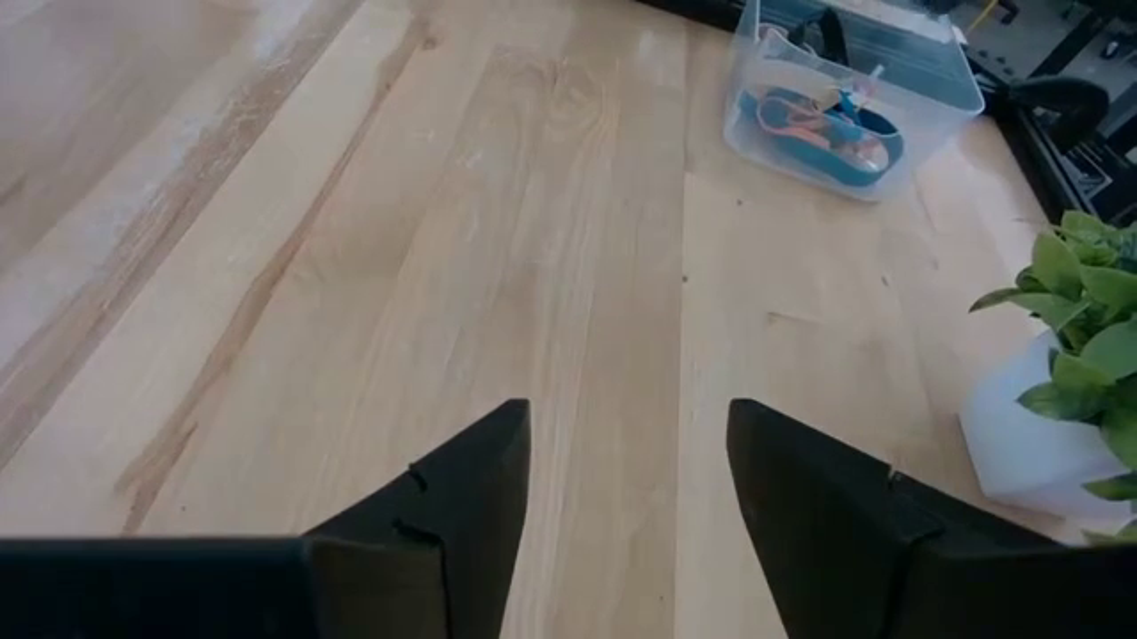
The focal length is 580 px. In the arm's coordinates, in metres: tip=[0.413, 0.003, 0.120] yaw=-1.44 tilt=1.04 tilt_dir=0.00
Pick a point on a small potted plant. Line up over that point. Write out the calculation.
Small potted plant: at (1036, 402)
Spot straight below the gripper: (524, 583)
Offset right in the image: about 0.168 m
Offset up in the image: about 0.051 m
Image right, in the arm's axes = (cos(yaw), sin(yaw)) = (cos(-1.44), sin(-1.44)) = (0.130, -0.991)
Image up, in the arm's axes = (-sin(yaw), cos(yaw)) = (0.991, 0.130)
Move = offset right * image right + offset up * image up = 0.168 * (0.130, -0.991) + 0.051 * (0.991, 0.130) = (0.072, -0.160) m
Target = tip + move = (0.413, 0.003) + (0.072, -0.160) = (0.485, -0.157) m
Length of the move = sqrt(0.072^2 + (-0.160)^2) = 0.175 m
Lined up before moving (within 0.02 m)? 0.175 >= 0.02, so no
